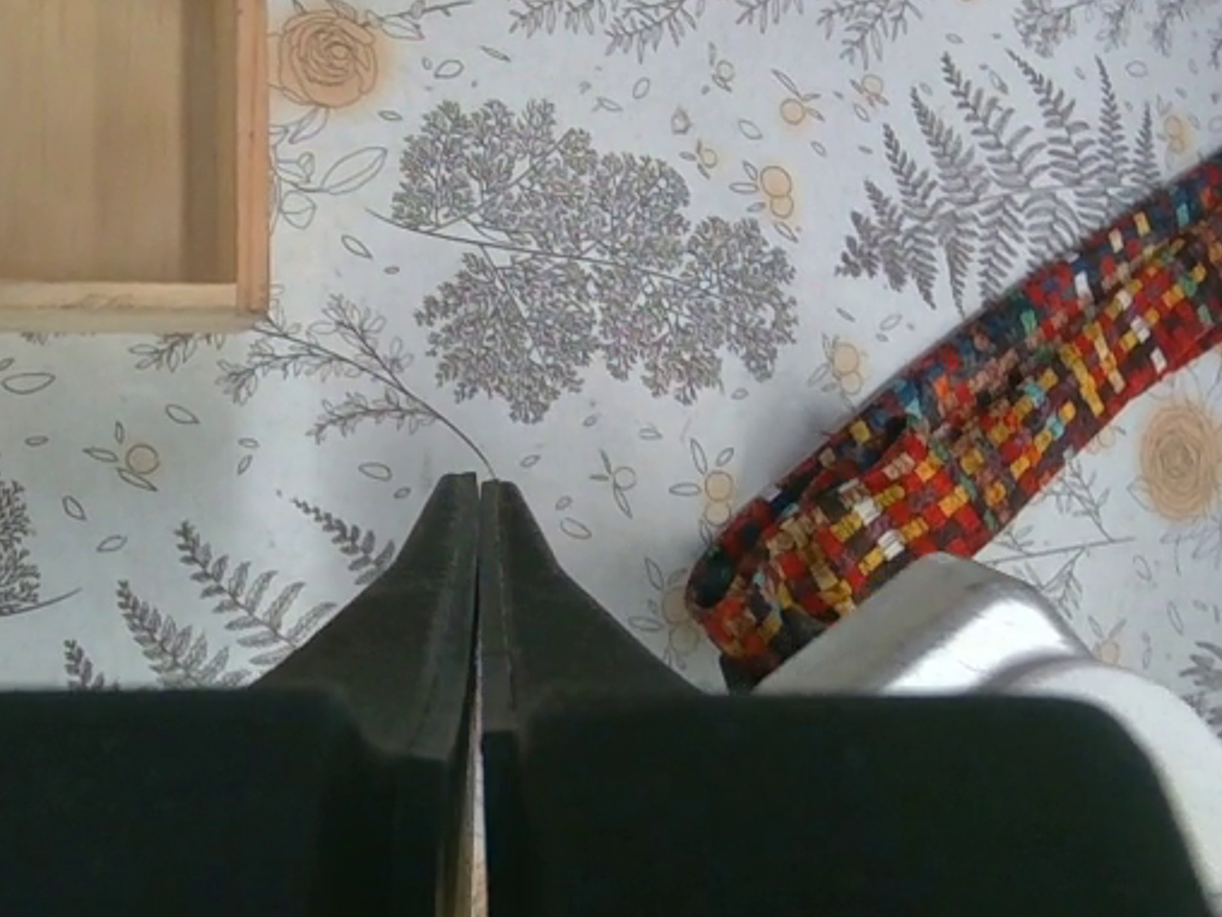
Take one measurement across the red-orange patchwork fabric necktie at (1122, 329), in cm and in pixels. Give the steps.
Physical size ≈ 5.5 cm
Opposite edges: (1068, 256), (1158, 378)
Size in pixels = √((1158 - 1068)² + (378 - 256)²) = 152 px
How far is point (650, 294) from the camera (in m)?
0.303
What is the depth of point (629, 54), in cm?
30.5
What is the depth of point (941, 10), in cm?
34.8
